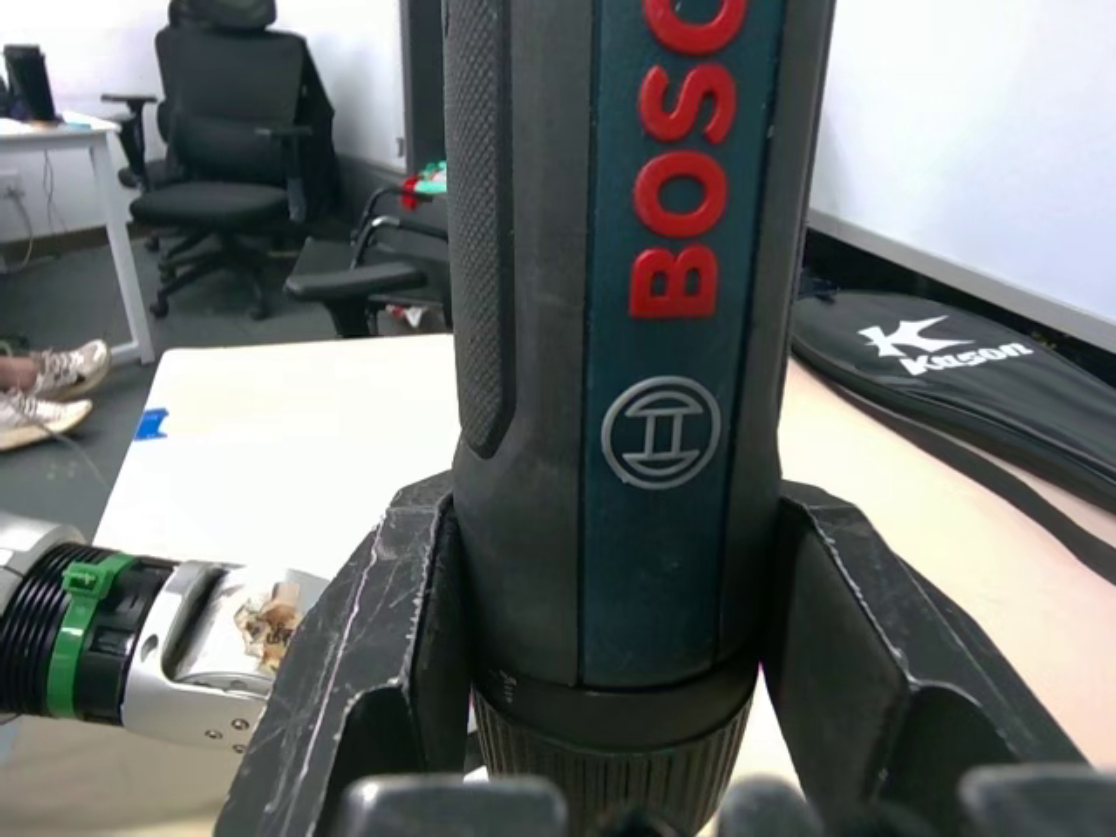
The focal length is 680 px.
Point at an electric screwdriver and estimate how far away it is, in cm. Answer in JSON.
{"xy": [630, 140], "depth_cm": 5.8}
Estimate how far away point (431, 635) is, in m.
0.062
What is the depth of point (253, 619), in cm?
23.4
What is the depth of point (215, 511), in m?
0.402
